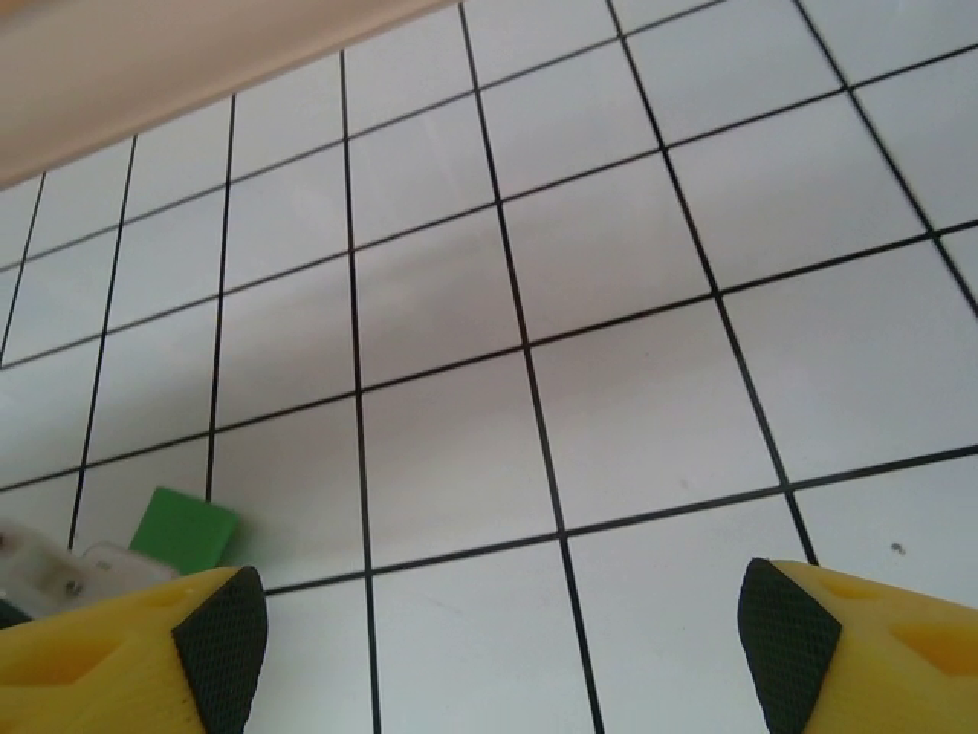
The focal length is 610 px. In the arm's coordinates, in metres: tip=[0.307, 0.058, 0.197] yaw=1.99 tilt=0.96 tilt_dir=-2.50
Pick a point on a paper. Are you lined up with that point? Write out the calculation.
Paper: at (184, 529)
Spot straight below the gripper: (633, 642)
Gap right in the picture ≈ -0.231 m
Gap up in the picture ≈ 0.060 m
Picture right, in the arm's axes = (cos(yaw), sin(yaw)) = (cos(1.99), sin(1.99)) = (-0.407, 0.913)
Picture up, in the arm's axes = (-sin(yaw), cos(yaw)) = (-0.913, -0.407)
Move = gap right × picture right + gap up × picture up = -0.231 × (-0.407, 0.913) + 0.060 × (-0.913, -0.407) = (0.039, -0.235) m
Goal = tip + move = (0.307, 0.058) + (0.039, -0.235) = (0.346, -0.177) m
Length of the move = √(0.039² + (-0.235)²) = 0.238 m
Lined up (within 0.02 m)? 0.238 ≥ 0.02, so no
